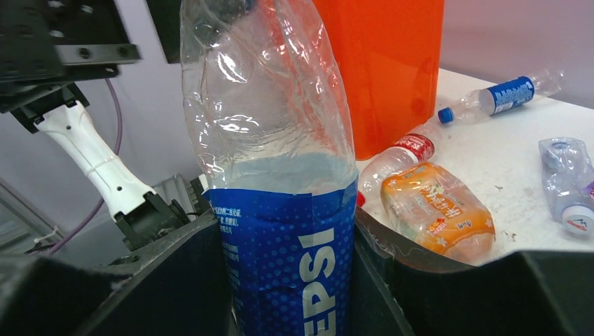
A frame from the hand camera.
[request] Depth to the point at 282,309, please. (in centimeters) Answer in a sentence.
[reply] The camera sees the point at 282,309 at a depth of 8.9 cm.
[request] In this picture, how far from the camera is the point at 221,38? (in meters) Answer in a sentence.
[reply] The depth of the point at 221,38 is 0.094 m.
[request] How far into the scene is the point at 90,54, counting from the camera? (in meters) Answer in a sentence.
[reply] Measured from the camera, the point at 90,54 is 0.182 m away.
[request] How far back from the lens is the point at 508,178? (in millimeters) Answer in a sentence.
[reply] The point at 508,178 lies at roughly 488 mm from the camera.
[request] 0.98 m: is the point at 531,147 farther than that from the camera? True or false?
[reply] false
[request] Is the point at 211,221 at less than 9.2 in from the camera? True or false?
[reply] true
